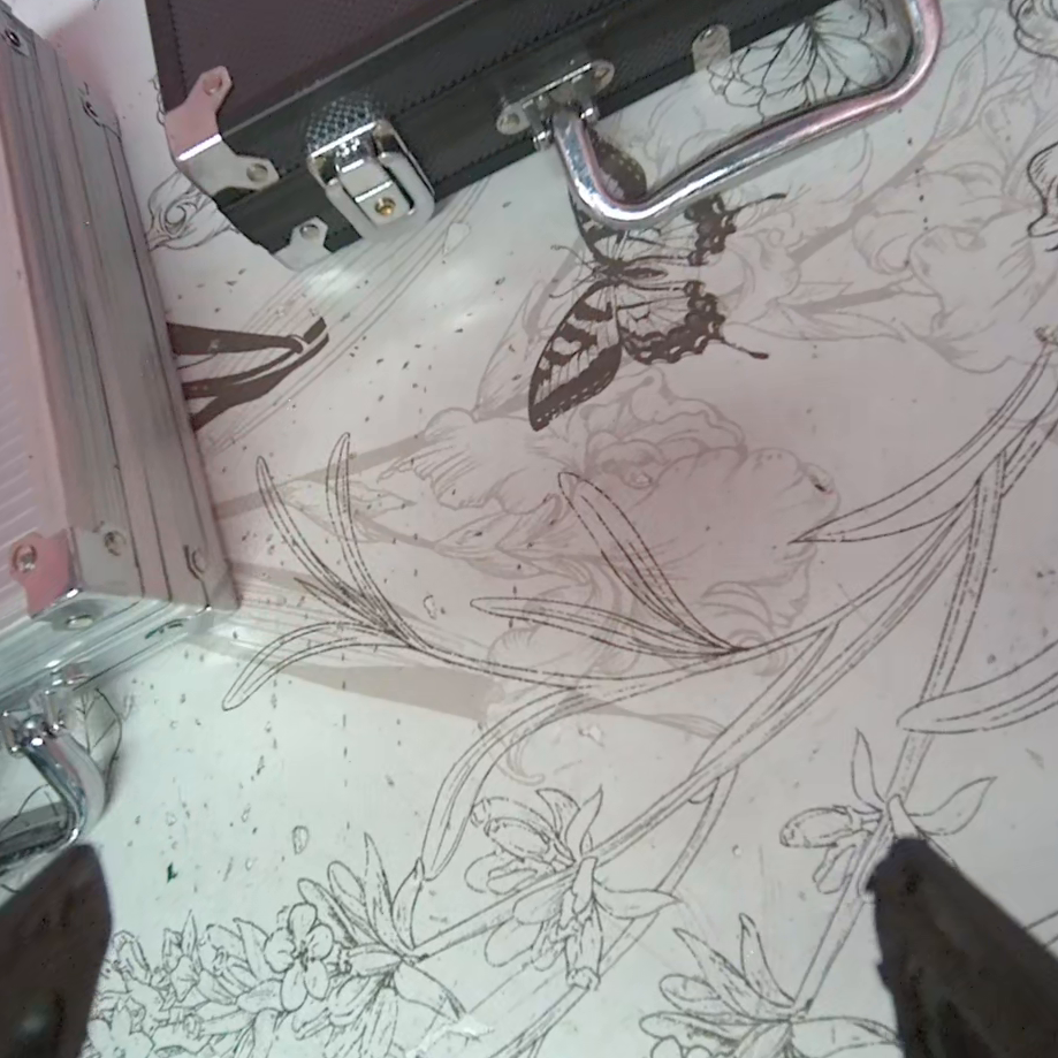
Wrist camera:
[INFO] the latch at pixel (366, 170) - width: 0.026 meters
